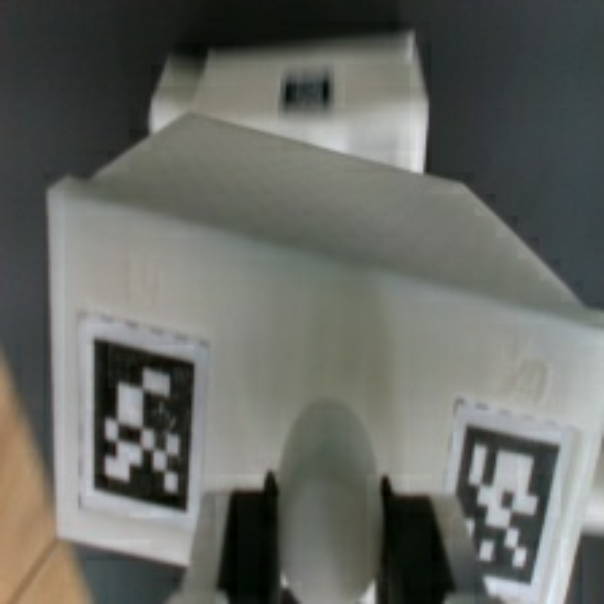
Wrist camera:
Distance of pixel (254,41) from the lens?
about 0.23 meters
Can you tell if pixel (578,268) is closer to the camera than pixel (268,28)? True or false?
false
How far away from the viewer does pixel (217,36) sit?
about 0.23 meters
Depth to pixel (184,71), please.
about 0.23 meters
